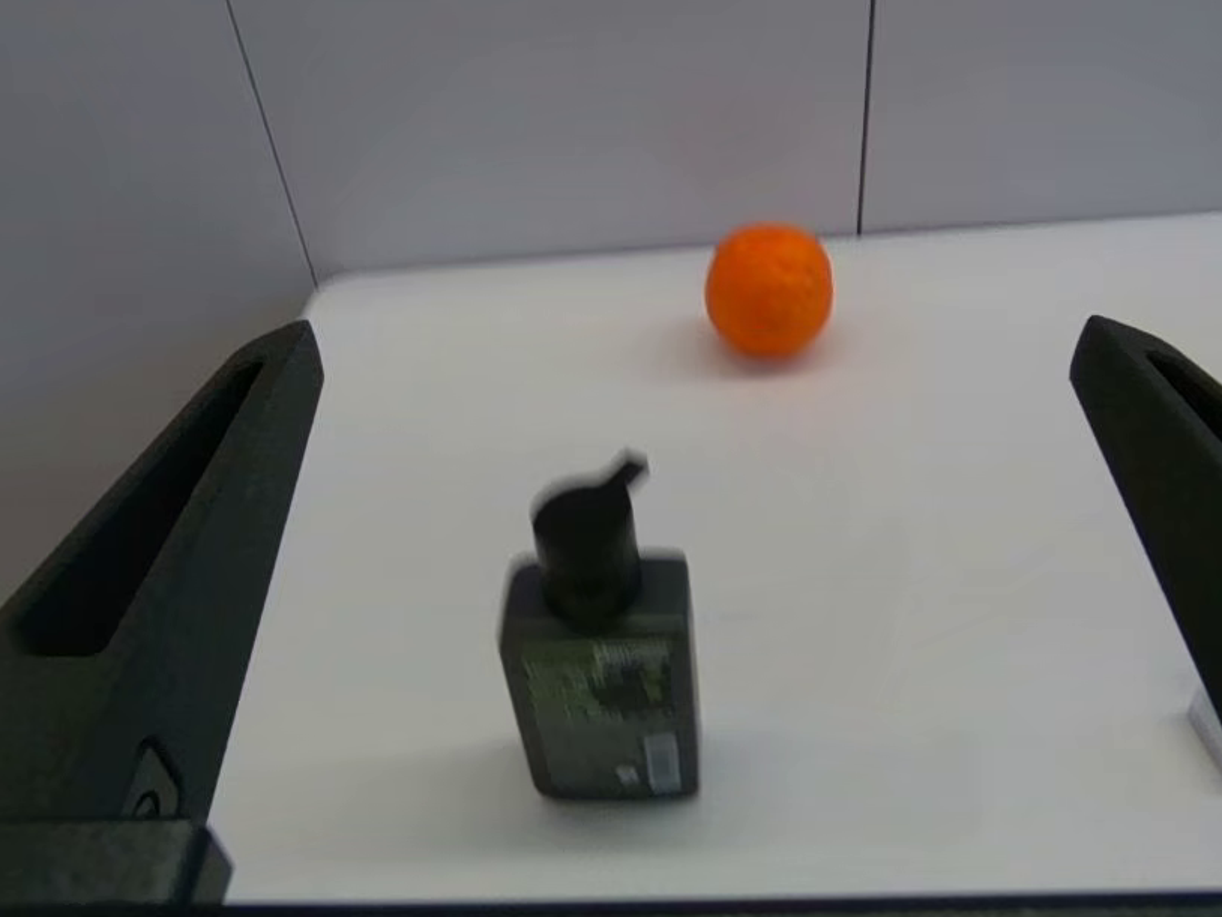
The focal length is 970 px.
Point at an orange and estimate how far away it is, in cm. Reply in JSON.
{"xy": [766, 288], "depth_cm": 54.5}
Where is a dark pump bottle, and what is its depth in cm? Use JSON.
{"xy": [599, 652], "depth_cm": 31.2}
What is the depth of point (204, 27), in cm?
59.4
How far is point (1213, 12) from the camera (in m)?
0.597
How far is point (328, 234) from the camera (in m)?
0.687
